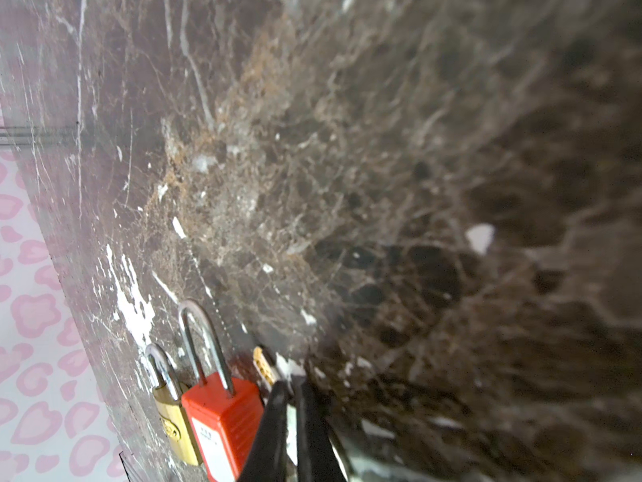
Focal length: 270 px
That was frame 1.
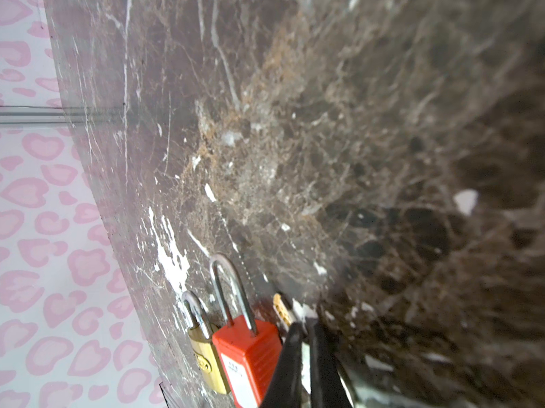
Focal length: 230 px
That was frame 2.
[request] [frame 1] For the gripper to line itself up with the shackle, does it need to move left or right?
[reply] Left.
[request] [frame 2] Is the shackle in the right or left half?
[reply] Left.
